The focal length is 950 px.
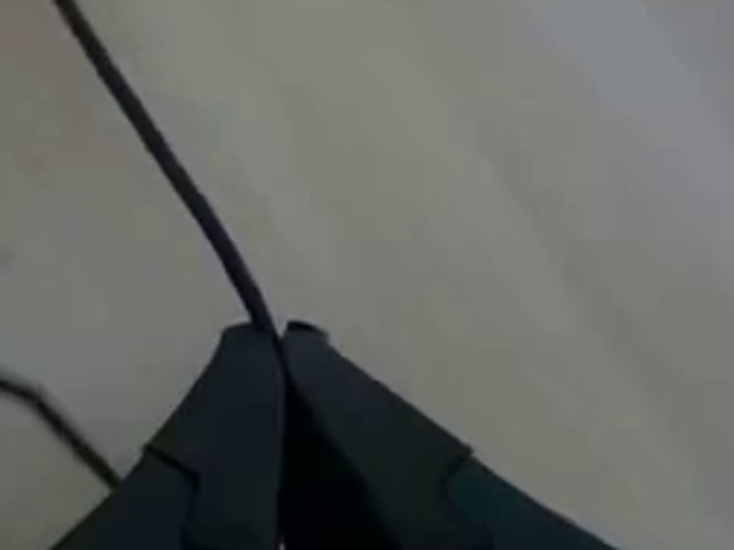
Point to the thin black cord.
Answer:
(77, 13)

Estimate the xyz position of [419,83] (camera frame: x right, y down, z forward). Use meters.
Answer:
(0.008, -0.032, 0.162)

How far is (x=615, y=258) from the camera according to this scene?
0.541 ft

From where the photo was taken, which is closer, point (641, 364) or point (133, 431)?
point (133, 431)

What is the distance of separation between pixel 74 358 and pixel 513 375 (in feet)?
0.220

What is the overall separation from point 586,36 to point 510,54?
0.050 ft

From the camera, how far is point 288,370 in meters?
0.094

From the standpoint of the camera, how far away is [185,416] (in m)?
0.081

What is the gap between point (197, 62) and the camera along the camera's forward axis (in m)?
0.151

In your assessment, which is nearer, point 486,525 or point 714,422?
point 486,525

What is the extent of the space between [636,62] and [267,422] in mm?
120

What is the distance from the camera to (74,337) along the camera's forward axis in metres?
0.135

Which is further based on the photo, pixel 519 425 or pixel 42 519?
pixel 519 425

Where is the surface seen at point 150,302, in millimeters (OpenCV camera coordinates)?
(-32, 4, 140)

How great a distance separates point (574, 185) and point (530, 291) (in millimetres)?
21

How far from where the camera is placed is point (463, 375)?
15.2 cm

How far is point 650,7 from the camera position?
18.0 cm

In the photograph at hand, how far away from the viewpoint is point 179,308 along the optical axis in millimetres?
141
